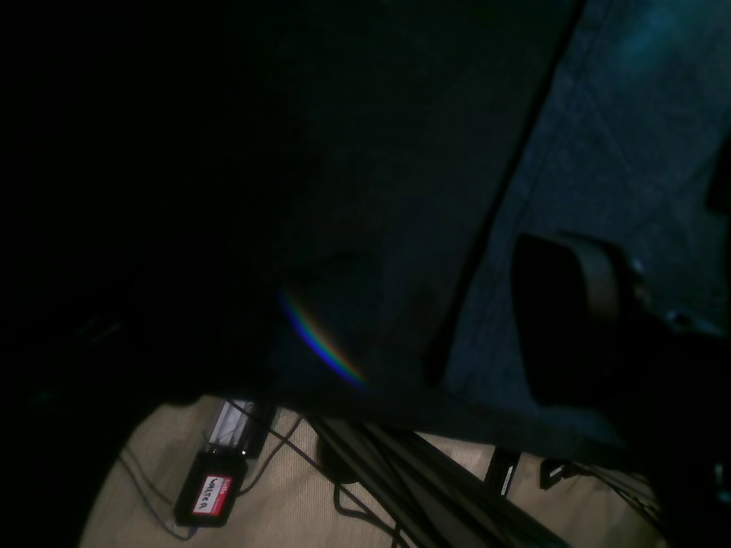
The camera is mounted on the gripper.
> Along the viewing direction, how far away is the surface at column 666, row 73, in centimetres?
Roughly 23.5 cm
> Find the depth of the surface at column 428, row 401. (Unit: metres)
Roughly 0.171 m
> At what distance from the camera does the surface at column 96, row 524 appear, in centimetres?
Roughly 75.4 cm
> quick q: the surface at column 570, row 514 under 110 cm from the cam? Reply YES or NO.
NO
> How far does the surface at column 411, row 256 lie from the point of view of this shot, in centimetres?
Roughly 15.7 cm
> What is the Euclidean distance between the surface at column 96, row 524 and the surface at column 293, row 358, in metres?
Roughly 0.880 m
